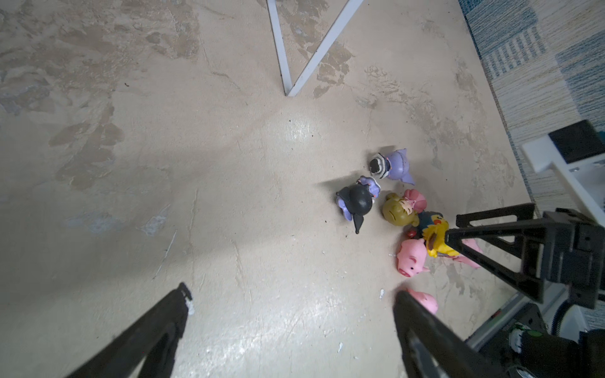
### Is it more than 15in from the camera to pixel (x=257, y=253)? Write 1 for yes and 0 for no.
0

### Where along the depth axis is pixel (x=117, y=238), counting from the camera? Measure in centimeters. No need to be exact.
17cm

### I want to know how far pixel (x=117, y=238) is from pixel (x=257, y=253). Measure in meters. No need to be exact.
0.12m

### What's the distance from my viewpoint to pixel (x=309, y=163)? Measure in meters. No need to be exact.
0.26m

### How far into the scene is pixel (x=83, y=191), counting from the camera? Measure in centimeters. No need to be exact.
17cm

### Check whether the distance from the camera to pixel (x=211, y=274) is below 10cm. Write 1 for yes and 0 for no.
0

